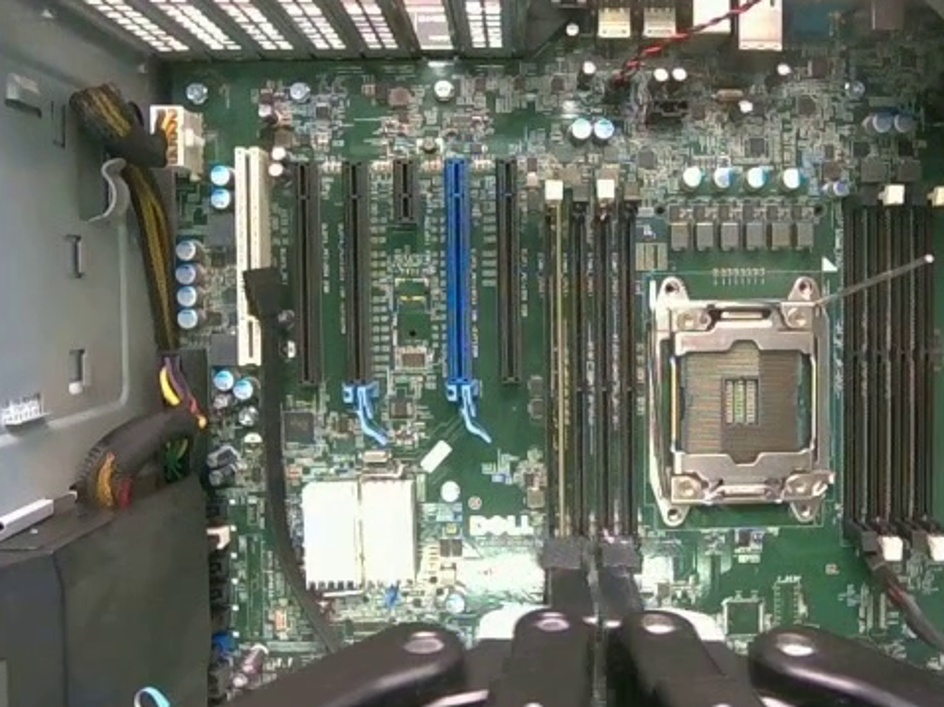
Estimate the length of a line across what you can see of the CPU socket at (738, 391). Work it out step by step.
Actual size ~ 8.4 cm
Edges: (736, 301), (742, 502)
Apparent size = sqrt((742 - 736)**2 + (502 - 301)**2) = 201 px
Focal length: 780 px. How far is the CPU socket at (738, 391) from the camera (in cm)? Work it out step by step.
Distance from the camera = focal length * actual size / apparent size = 780 * 8.4 / 201 = 32.6 cm
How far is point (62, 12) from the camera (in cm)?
25.2
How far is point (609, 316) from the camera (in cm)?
32.2
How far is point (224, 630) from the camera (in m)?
0.32
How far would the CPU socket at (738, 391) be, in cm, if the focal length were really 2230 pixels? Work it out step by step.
Distance from the camera = focal length * actual size / apparent size = 2230 * 8.4 / 201 = 93.2 cm
